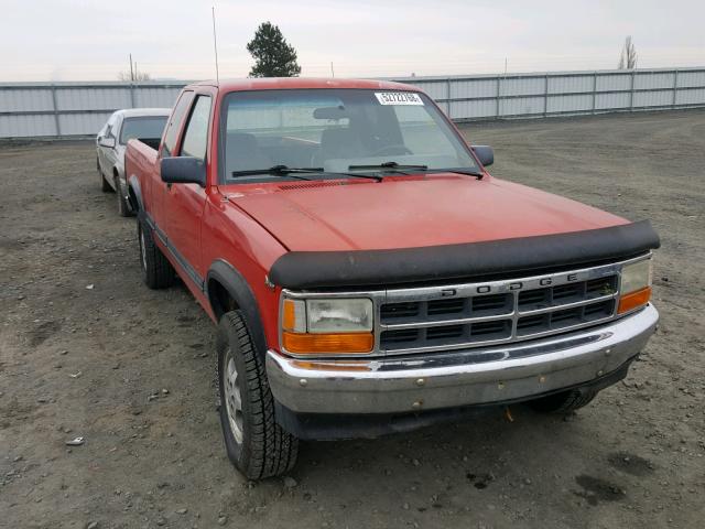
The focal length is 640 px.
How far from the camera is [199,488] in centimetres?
302

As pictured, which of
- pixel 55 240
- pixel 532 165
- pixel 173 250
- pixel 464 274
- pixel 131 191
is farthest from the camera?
pixel 532 165

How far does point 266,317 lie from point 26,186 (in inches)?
482

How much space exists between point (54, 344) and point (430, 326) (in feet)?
11.2

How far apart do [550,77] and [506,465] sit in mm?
30229

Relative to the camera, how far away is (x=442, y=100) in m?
28.6

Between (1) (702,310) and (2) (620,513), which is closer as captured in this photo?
(2) (620,513)

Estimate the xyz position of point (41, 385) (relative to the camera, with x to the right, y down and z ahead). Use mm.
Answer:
(-1979, 767, 4094)

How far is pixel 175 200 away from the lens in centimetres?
429

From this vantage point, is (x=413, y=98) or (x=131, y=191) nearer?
(x=413, y=98)

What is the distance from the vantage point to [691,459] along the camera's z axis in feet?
10.6

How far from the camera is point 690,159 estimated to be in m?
15.2

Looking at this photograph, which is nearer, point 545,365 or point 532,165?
point 545,365

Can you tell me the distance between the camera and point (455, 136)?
4.34 metres

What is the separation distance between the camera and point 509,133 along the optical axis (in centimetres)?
2350

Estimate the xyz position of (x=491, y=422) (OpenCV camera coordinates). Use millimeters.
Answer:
(783, 889, 3619)

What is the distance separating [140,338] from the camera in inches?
193

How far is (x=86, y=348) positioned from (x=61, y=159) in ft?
50.0

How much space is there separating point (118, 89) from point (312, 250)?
24.8 m

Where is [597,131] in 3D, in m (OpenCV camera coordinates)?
(8.69, -4.70, 22.81)

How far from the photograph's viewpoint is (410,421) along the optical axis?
255cm

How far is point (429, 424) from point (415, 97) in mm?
2600

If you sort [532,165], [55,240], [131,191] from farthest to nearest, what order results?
[532,165]
[55,240]
[131,191]
